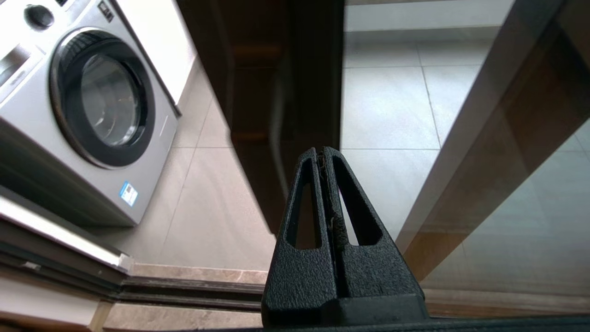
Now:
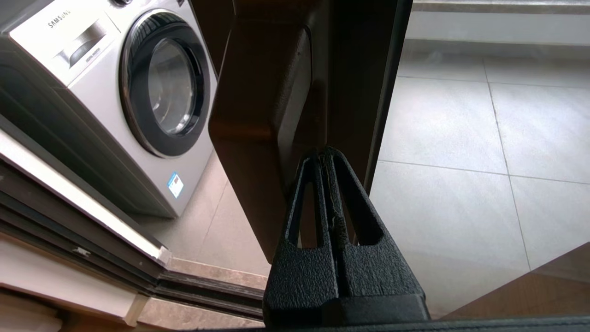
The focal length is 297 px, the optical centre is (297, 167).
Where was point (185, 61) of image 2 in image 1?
[124, 75]
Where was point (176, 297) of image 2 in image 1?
[141, 300]
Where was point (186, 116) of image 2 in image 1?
[132, 127]
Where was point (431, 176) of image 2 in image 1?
[372, 159]
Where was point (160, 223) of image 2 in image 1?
[118, 233]
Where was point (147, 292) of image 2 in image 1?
[111, 299]
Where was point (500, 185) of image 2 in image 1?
[434, 160]
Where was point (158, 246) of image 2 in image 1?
[118, 254]
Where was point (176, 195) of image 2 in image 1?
[131, 204]
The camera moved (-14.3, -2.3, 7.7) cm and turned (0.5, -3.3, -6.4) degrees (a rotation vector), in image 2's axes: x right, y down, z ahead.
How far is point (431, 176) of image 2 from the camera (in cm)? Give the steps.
Same point in image 1: (372, 159)
Lens distortion: small
Without the rotation = (372, 159) rotated by (-0.5, 3.3, 6.4) degrees = (391, 171)
Disparity in x = 391 - 431 = -40 px
Pixels from centre = 391 - 297 = 94 px
Depth = (focal length · move right - pixels from centre · move ahead) / disparity = (297 · (-14.3) - 94 · 7.7) / (-40) = (-4247.1 - 723.8) / (-40) = -4970.9 / (-40) = 124.3 cm
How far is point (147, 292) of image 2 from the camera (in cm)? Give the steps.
Same point in image 1: (111, 299)
Lens distortion: small
Without the rotation = (111, 299) rotated by (-0.5, 3.3, 6.4) degrees = (120, 277)
Disparity in x = 120 - 147 = -27 px
Pixels from centre = 120 - 297 = -177 px
Depth = (focal length · move right - pixels from centre · move ahead) / disparity = (297 · (-14.3) - (-177) · 7.7) / (-27) = (-4247.1 - (-1362.9)) / (-27) = -2884.2 / (-27) = 106.8 cm
